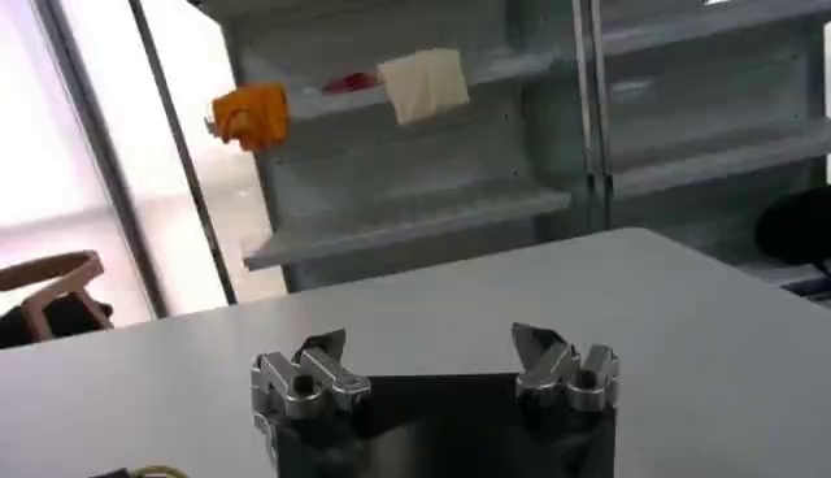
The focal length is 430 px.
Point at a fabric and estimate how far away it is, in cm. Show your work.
Pixel: (422, 77)
Opposite edges: (388, 96), (462, 71)
Apparent span = √((462 - 388)² + (96 - 71)²) = 78 px
Actual span ≈ 19.3 cm
Distance = focal length × actual span / apparent span = 430 × 19.3 / 78 = 106.4 cm
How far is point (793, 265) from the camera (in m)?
1.311
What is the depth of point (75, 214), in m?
1.784
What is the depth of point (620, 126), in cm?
144.3
